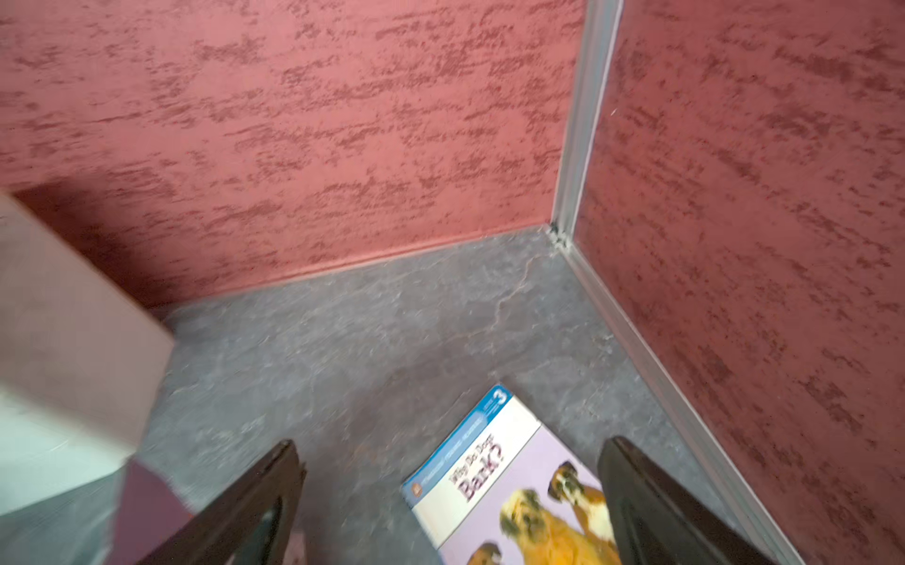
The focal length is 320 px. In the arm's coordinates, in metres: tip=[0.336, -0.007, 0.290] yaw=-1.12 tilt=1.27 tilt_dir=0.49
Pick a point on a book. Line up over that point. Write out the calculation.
Book: pixel (507, 501)
Spot straight below the gripper: below the picture
Offset right in the picture ~ 0.026 m
Offset up in the picture ~ 0.050 m
Picture right, in the arm's axes = (cos(yaw), sin(yaw)) = (cos(-1.12), sin(-1.12)) = (0.436, -0.900)
Picture up, in the arm's axes = (-sin(yaw), cos(yaw)) = (0.900, 0.436)
Move = offset right * picture right + offset up * picture up = 0.026 * (0.436, -0.900) + 0.050 * (0.900, 0.436) = (0.056, -0.002) m
Goal = tip + move = (0.336, -0.007) + (0.056, -0.002) = (0.392, -0.009) m
Distance to move = sqrt(0.056**2 + (-0.002)**2) = 0.056 m
Already lined up (within 0.02 m)? 0.056 >= 0.02, so no
